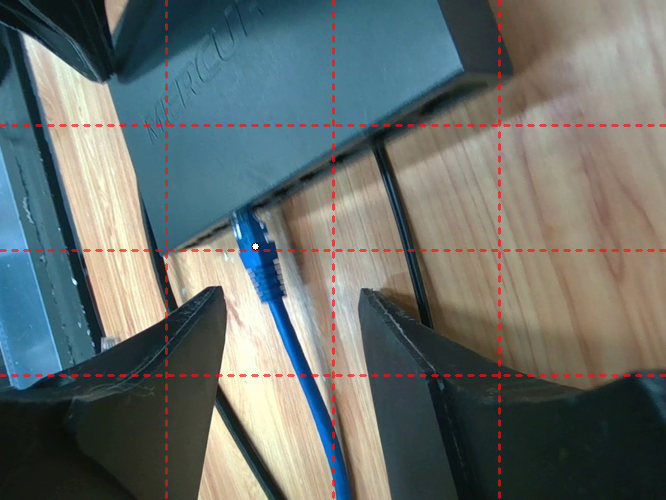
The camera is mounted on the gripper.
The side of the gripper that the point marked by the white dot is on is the left.
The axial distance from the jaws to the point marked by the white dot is 2.2 centimeters.
